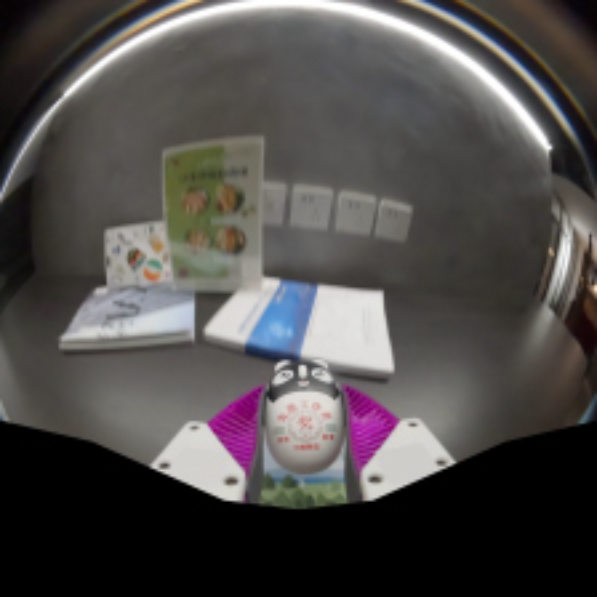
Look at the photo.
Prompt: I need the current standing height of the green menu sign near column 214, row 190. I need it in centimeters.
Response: It's 31.5 centimetres tall.

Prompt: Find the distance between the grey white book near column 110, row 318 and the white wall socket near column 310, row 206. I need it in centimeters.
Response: About 48.7 centimetres.

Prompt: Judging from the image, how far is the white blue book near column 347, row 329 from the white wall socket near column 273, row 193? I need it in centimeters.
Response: Straight line: 32.3 centimetres.

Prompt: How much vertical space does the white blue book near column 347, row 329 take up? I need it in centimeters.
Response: Its top is 3.2 centimetres up.

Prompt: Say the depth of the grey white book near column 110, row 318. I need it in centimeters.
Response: Depth: 34.4 centimetres.

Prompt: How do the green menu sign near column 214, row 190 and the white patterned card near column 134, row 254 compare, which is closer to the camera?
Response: Looks like the green menu sign.

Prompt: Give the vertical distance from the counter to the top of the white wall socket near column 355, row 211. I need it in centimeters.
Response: It reaches 23.6 centimetres.

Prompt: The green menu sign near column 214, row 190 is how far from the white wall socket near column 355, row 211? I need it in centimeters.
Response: They're about 31.0 centimetres apart.

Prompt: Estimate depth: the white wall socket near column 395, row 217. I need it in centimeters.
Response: It's about 50.5 centimetres away.

